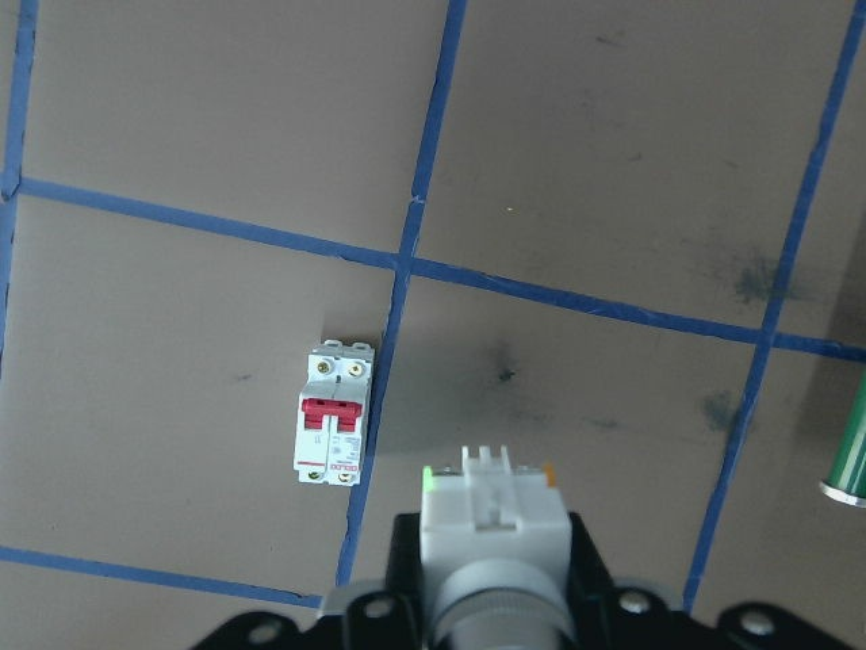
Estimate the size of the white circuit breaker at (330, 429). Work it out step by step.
Real span ≈ 8.4 cm
Edges: (325, 483), (340, 341)
Span in the image = sqrt((340 - 325)^2 + (483 - 341)^2) = 143 px
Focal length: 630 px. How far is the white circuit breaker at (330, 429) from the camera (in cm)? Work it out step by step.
Distance = focal length * real span / span in the image = 630 * 8.4 / 143 = 37.0 cm
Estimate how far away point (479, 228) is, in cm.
38.9
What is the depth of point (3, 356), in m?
0.39
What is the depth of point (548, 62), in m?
0.37
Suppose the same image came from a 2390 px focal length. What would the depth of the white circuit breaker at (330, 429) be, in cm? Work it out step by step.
Distance = focal length * real span / span in the image = 2390 * 8.4 / 143 = 140.4 cm
